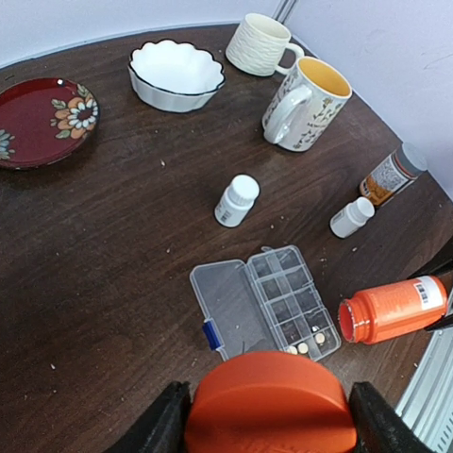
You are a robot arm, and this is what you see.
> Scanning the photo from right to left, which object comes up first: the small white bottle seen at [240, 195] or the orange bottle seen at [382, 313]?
The orange bottle
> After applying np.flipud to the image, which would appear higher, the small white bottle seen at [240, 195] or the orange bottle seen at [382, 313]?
The orange bottle
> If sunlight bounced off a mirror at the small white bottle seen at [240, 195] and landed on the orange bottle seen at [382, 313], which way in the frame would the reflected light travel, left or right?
Right
